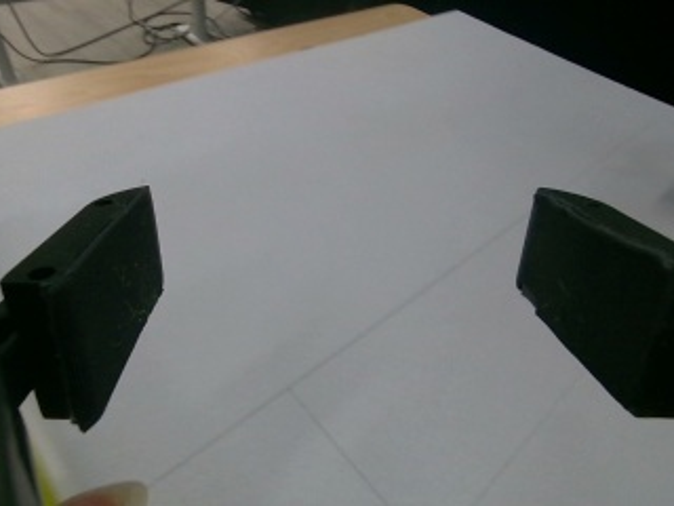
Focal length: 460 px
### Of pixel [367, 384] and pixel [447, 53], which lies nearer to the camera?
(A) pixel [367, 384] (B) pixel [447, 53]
(A) pixel [367, 384]

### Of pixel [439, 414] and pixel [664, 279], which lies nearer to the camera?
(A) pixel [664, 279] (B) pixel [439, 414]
(A) pixel [664, 279]

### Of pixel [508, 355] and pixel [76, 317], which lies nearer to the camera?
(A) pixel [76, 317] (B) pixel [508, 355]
(A) pixel [76, 317]

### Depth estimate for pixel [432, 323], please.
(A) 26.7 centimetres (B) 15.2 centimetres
(A) 26.7 centimetres

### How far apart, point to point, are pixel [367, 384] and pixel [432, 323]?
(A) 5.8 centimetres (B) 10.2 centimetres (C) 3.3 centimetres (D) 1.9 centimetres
(A) 5.8 centimetres

